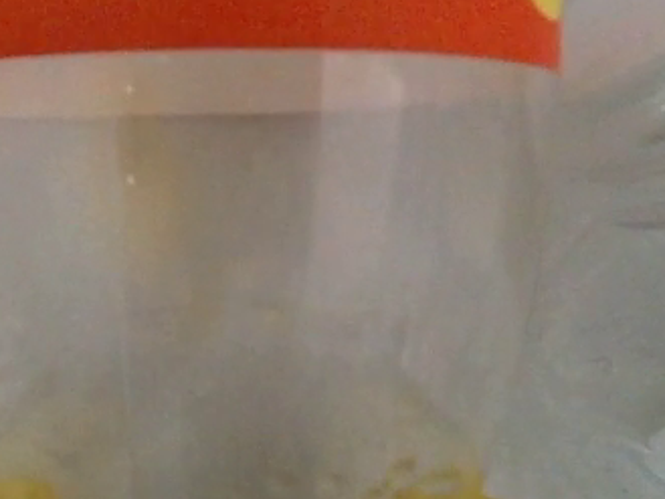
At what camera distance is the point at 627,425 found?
0.399 ft

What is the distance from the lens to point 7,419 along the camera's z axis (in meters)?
0.07

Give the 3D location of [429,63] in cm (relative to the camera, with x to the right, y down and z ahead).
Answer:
(0.7, -1.5, 6.4)

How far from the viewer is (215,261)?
6.0 cm

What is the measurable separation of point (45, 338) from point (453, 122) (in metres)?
0.04

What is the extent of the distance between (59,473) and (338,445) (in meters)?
0.02

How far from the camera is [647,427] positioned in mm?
123

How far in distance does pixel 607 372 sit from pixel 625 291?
1.2 centimetres

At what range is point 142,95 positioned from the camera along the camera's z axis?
57mm

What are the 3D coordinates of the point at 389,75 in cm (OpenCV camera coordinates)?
(0.4, -1.3, 6.2)

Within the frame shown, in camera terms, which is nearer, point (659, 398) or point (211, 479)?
point (211, 479)

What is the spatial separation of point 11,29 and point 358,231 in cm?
3.1

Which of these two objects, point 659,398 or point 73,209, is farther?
point 659,398

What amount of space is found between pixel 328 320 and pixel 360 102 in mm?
17

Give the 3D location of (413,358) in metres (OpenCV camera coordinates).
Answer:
(0.007, 0.009, 0.069)

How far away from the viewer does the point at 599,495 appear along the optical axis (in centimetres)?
12.0

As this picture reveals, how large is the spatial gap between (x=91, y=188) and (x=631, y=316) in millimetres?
89

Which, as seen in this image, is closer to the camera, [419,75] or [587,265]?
[419,75]

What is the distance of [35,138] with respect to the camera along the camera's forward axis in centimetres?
5.8

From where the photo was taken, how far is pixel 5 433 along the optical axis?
0.07 meters

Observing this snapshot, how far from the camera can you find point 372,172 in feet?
0.21
